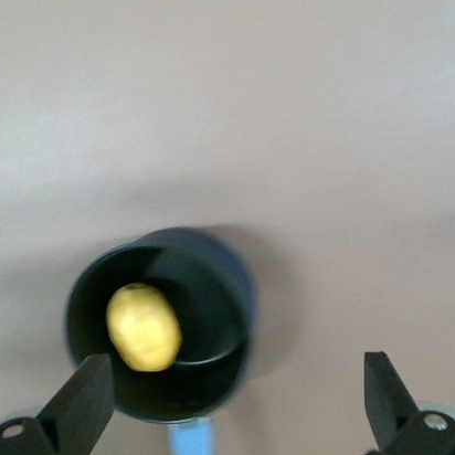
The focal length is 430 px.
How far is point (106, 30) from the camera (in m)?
0.428
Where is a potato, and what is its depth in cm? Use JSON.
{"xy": [143, 323], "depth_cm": 40.6}
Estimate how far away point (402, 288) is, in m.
0.437
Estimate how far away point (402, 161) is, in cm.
41.7
